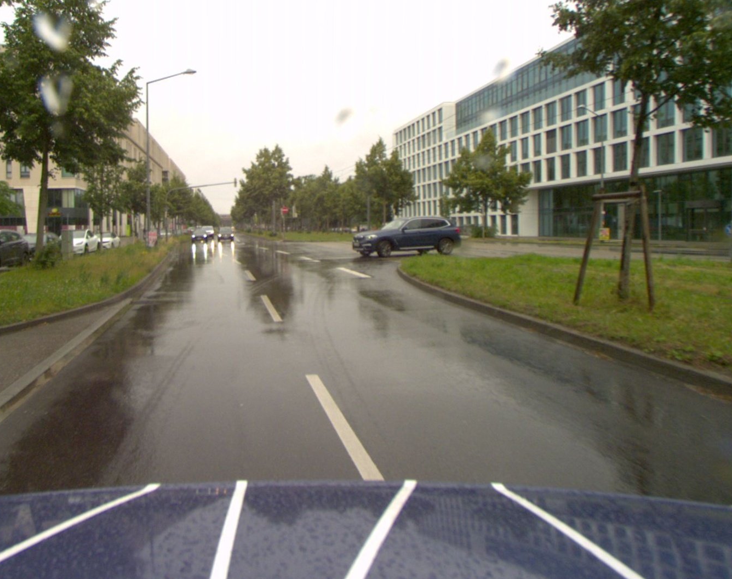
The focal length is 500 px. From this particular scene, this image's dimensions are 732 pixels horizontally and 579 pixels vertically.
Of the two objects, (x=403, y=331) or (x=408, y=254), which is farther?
(x=408, y=254)

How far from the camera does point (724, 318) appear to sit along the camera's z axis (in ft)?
31.4

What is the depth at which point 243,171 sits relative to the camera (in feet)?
189

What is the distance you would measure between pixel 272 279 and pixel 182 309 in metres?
41.1

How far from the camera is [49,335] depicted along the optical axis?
276 inches

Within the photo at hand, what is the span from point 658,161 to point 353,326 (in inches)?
2125

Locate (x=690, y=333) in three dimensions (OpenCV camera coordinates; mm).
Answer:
(4067, 493, 7989)

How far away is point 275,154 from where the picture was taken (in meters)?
51.3

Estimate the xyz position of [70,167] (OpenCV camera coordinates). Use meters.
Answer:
(-9.11, -3.69, 13.43)

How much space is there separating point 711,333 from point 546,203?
71.2m

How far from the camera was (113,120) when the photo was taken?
14.4m

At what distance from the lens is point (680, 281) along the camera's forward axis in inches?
617

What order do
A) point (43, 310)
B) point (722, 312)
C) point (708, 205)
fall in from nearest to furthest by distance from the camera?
point (43, 310) → point (722, 312) → point (708, 205)

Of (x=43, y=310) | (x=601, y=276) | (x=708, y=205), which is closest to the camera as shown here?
(x=43, y=310)

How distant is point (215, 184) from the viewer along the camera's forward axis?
45.9m

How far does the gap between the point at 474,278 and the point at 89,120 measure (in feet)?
37.5

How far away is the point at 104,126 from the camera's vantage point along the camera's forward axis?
41.8ft

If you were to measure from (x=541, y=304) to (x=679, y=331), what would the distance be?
2251 mm

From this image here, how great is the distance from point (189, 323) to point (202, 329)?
98 centimetres

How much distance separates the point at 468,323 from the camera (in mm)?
8992

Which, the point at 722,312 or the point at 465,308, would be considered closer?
the point at 465,308

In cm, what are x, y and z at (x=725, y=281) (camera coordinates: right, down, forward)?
(885, -39, 1572)

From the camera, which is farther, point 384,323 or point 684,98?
point 384,323
